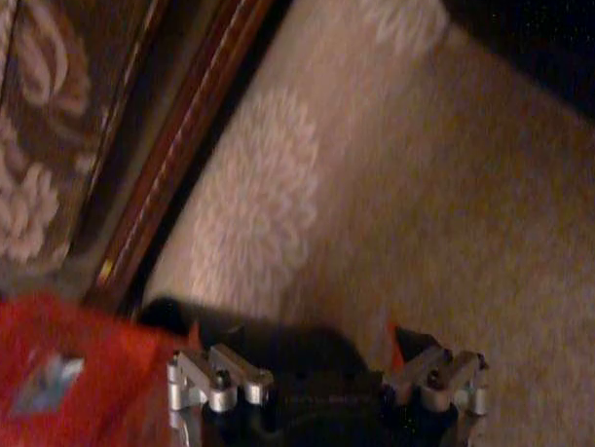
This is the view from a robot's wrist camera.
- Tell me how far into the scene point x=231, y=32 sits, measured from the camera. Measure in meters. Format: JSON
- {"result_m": 0.673}
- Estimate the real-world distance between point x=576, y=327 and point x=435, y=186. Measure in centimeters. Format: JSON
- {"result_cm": 18.7}
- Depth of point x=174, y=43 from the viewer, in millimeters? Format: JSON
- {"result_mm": 652}
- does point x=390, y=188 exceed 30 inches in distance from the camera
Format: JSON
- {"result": false}
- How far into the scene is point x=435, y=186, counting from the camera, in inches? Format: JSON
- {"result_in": 16.5}
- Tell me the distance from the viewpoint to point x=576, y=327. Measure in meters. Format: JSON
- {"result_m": 0.289}
